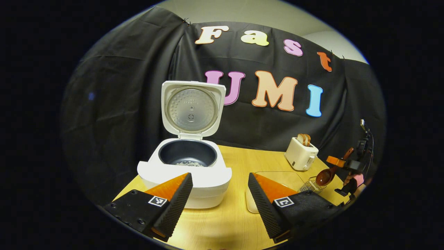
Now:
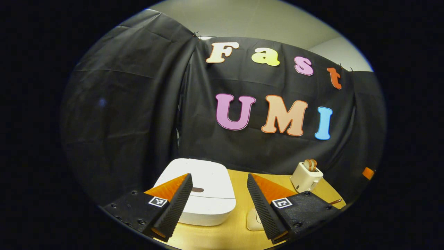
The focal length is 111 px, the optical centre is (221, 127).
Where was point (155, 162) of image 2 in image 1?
[147, 144]
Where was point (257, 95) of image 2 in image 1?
[247, 71]
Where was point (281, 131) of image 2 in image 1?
[272, 105]
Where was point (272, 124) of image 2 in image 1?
[262, 98]
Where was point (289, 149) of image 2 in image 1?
[281, 124]
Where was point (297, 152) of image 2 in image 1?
[289, 127]
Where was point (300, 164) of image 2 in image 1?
[293, 138]
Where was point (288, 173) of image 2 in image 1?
[282, 149]
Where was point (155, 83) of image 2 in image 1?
[145, 63]
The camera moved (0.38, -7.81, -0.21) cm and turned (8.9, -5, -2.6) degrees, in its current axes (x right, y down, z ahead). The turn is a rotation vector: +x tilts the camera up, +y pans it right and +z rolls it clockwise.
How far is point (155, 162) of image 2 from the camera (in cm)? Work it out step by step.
Same point in image 1: (147, 144)
Lens distortion: too large to triangulate
Depth by eye ≈ 69.3 cm
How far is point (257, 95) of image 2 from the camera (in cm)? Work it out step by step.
Same point in image 1: (247, 71)
Lens distortion: too large to triangulate
Depth by eye ≈ 75.9 cm
